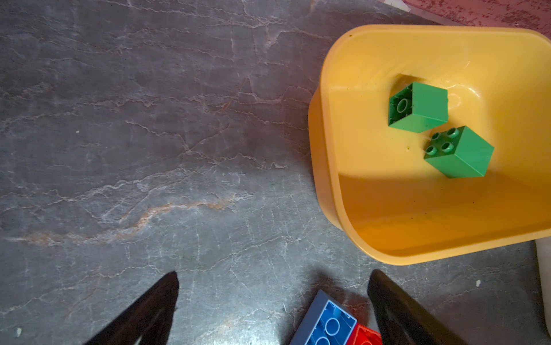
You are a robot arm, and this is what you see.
Q1. How far ahead of the fingertips, in the direction they point, is the green brick near [417, 107]?
A1. 0.124 m

Q2. Move the jaws to point at the blue brick near [326, 327]: how far each way?
A2. Right: 0.048 m, down: 0.104 m

Q3. Do I correct left or right to get aligned with the green brick near [417, 107]?
A3. Right

Q4. You're trying to reach the yellow tub near [414, 216]. Move left or right?
A4. Right

Q5. Need depth of the yellow tub near [414, 216] from the camera.
A5. 0.203 m

Q6. Would moving the gripper 0.08 m in its pointing direction leave it still before the blue brick near [326, 327]?
A6. No

